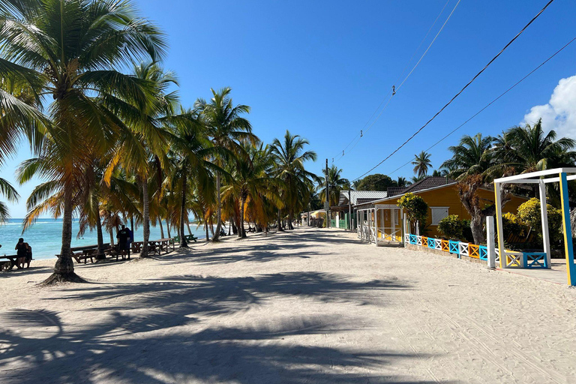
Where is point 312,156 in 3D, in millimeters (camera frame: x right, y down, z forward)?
(2701, -3947, 38000)

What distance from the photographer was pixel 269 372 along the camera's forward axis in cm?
356

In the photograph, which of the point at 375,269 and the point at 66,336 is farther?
the point at 375,269

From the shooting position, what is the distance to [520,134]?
2333 cm

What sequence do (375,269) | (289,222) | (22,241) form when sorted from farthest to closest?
(289,222) → (22,241) → (375,269)

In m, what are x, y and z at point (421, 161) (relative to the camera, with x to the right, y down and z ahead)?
(24.84, -5.67, 64.00)

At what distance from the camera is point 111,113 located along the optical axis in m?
9.83

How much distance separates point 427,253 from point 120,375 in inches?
564

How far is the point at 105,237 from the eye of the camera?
76312 millimetres

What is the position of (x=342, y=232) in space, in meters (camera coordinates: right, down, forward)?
(5.71, 4.21, 36.00)

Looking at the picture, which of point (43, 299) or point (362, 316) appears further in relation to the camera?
point (43, 299)

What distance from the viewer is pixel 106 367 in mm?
3801

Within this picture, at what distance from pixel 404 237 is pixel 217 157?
486 inches

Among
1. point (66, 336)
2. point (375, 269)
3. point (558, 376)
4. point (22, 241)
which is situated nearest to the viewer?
point (558, 376)

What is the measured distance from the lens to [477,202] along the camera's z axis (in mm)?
15398

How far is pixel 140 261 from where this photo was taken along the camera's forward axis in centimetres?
1520

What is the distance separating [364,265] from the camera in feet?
38.0

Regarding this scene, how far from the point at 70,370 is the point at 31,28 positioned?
8.38m

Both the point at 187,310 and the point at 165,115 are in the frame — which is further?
the point at 165,115

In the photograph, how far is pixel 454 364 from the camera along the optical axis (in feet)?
12.2

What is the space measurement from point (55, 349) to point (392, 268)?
8.96 meters

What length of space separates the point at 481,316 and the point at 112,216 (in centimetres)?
2354

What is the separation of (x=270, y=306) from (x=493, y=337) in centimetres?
352
